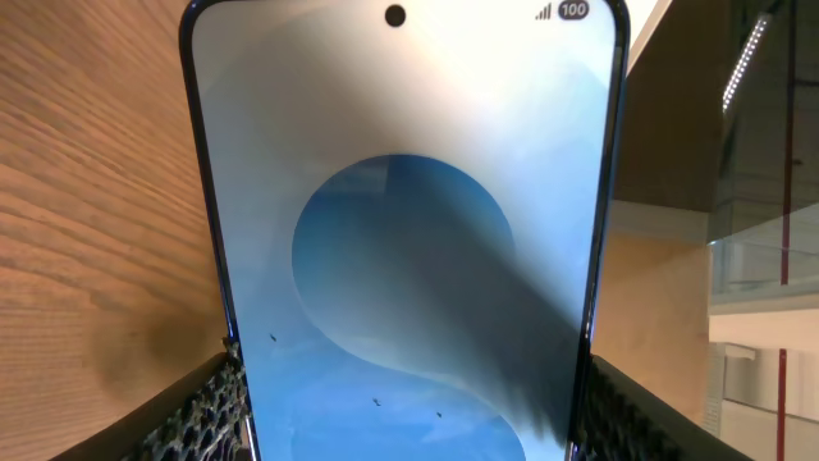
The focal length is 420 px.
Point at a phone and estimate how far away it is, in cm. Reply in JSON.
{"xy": [405, 122], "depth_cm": 7.1}
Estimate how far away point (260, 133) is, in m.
0.073
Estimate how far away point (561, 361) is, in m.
0.083
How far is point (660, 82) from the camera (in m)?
1.054
